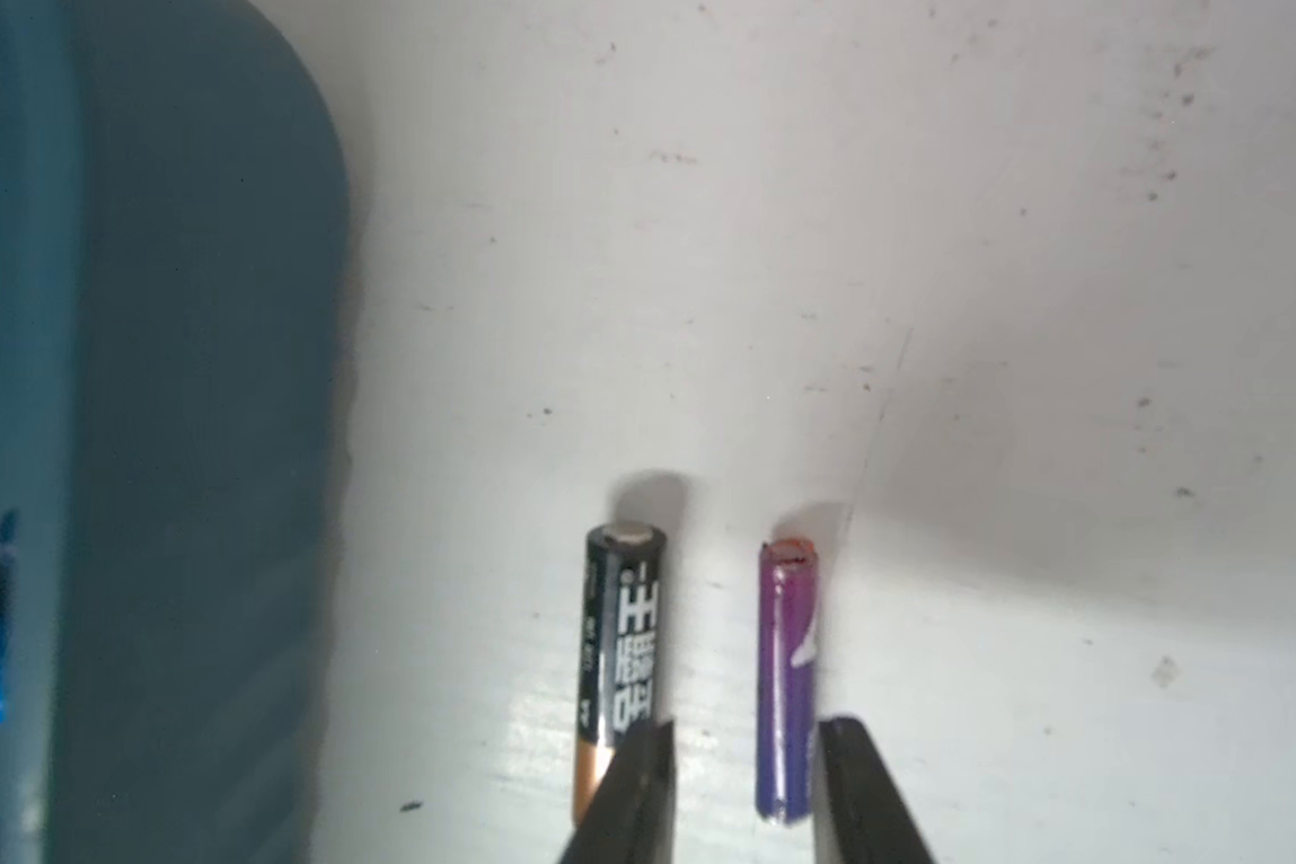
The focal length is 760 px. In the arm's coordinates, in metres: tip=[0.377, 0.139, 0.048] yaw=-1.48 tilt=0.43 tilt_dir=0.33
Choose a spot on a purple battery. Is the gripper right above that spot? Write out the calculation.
Purple battery: at (784, 688)
Where the gripper would land: (752, 644)
Gap right in the image ~ 0.005 m
Gap up in the image ~ -0.007 m
Image right, in the arm's axes = (cos(yaw), sin(yaw)) = (cos(-1.48), sin(-1.48)) = (0.091, -0.996)
Image up, in the arm's axes = (-sin(yaw), cos(yaw)) = (0.996, 0.091)
Move = gap right * image right + gap up * image up = 0.005 * (0.091, -0.996) + (-0.007) * (0.996, 0.091) = (-0.007, -0.006) m
Target = tip + move = (0.377, 0.139) + (-0.007, -0.006) = (0.370, 0.133) m
Distance to move = sqrt((-0.007)**2 + (-0.006)**2) = 0.009 m
Lined up (within 0.02 m)? 0.009 < 0.02, so yes
